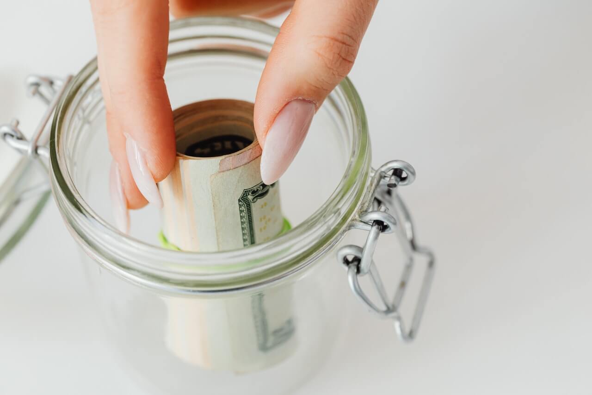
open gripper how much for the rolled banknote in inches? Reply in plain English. About 1.3 inches.
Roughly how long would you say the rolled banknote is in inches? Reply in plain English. Roughly 3.1 inches.
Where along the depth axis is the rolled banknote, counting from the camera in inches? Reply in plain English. It's roughly 11.3 inches from the lens.
